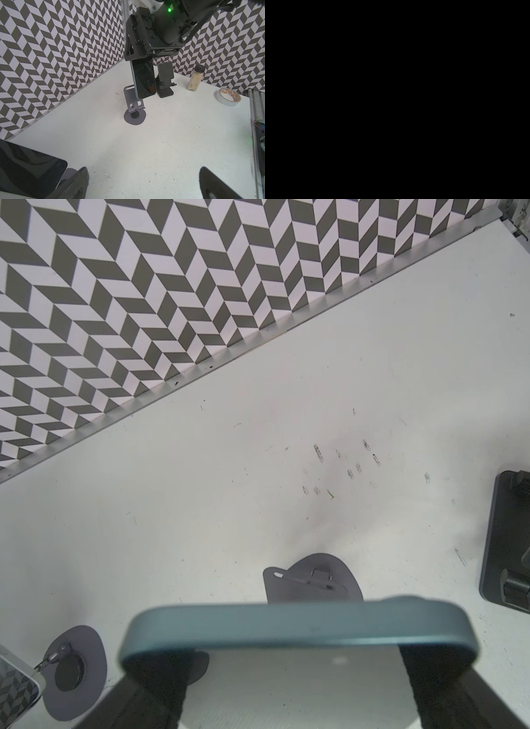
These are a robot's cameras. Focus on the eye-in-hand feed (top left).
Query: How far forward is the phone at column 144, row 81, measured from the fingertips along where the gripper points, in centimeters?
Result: roughly 22.5 cm
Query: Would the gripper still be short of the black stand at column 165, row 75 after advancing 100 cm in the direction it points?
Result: nope
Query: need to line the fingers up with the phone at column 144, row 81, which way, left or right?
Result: right
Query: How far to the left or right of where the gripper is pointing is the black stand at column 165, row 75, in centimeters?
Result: 10.5 cm to the right
